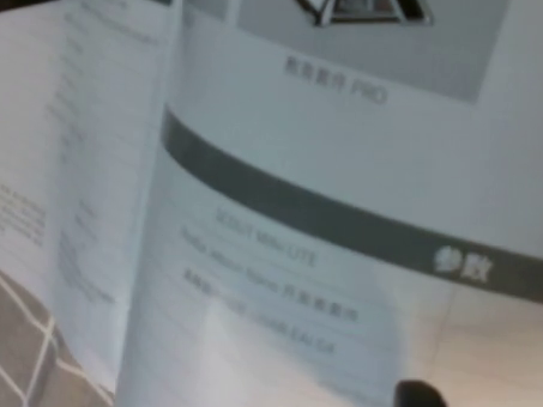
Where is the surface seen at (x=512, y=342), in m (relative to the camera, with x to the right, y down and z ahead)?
(0.048, 0.028, 0.144)

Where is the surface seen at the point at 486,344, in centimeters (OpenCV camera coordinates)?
(4.4, 2.9, 14.6)

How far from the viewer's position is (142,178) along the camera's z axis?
0.23m

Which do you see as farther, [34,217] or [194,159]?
[34,217]

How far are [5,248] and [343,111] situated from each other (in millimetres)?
201

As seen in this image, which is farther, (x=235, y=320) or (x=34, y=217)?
(x=34, y=217)

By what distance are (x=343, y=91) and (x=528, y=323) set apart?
61 millimetres

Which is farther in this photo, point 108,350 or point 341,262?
point 108,350

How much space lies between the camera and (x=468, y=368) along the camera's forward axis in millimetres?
149

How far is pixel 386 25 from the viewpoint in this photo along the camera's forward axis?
0.15m

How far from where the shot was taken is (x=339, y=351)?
0.543 ft

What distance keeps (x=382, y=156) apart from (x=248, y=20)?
4.8cm

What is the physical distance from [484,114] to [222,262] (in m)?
0.08

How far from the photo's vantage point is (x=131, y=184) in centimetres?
23.9

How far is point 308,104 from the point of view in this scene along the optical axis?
6.39 inches

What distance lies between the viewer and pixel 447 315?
0.490 ft

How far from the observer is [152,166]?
0.754 ft

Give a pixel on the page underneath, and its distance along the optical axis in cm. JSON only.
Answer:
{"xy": [92, 119], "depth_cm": 24.8}
